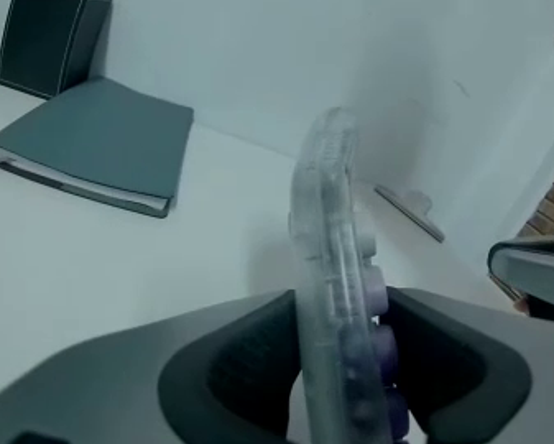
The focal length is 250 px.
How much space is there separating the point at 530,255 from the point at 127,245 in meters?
0.29

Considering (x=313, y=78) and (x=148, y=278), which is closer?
(x=148, y=278)

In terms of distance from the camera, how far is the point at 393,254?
0.36 metres

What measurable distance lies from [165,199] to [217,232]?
2.21 inches

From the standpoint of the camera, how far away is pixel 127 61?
0.31 metres

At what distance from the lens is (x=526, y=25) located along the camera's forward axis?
12.93 inches

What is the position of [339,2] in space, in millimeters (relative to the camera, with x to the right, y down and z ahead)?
(81, -348, 293)

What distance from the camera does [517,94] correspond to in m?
0.48

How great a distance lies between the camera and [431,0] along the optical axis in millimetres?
293

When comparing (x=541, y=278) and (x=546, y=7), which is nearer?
(x=541, y=278)

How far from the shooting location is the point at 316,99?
40.2 cm

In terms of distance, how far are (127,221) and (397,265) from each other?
12.90 inches

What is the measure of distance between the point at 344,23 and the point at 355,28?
0.079 feet

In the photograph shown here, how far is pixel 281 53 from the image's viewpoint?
0.34 metres

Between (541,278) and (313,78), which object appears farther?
(313,78)

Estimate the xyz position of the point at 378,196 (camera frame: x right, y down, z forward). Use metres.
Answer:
(0.227, -0.053, 0.525)

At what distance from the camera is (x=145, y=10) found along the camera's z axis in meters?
0.27

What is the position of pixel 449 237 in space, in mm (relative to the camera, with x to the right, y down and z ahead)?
(632, 83, 791)

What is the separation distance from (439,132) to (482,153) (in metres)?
0.28

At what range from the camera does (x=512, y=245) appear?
0.451 ft

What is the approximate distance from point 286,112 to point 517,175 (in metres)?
0.79
